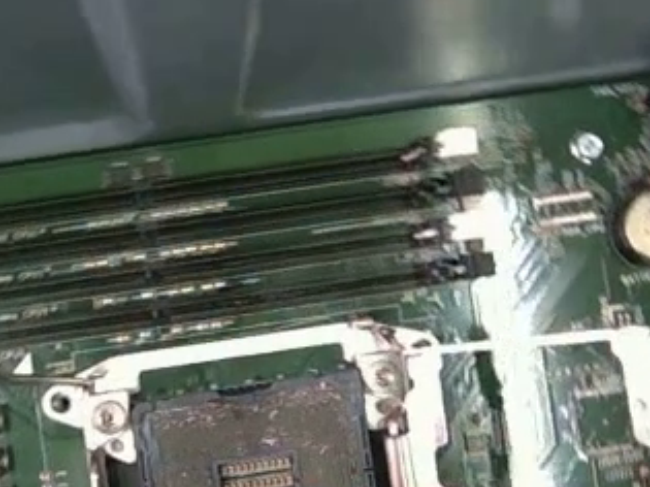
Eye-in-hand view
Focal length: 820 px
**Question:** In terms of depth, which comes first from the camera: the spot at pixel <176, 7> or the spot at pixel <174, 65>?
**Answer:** spot at pixel <176, 7>

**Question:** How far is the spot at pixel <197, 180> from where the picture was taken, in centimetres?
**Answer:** 21.1

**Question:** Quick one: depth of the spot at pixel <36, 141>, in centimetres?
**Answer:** 19.7

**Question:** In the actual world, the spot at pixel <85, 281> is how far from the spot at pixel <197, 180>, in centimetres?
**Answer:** 3.9

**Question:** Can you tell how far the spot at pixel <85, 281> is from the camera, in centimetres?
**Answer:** 20.5

